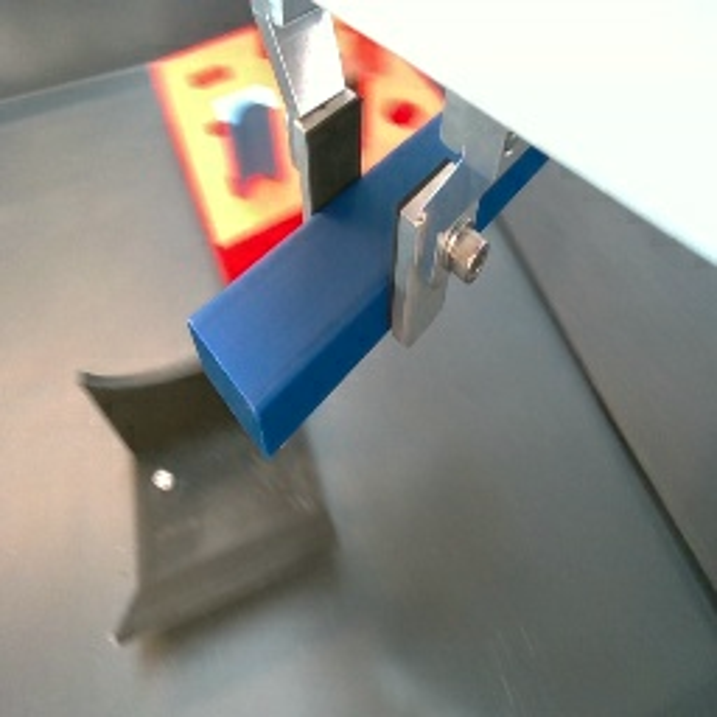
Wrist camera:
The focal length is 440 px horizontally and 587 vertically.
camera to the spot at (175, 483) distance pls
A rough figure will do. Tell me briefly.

29 cm from the camera.

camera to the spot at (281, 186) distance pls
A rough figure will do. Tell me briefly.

35 cm from the camera.

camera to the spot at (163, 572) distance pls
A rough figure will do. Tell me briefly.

27 cm from the camera.

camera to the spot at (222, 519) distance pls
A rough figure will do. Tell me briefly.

28 cm from the camera.

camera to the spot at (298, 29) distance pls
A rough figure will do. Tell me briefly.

12 cm from the camera.

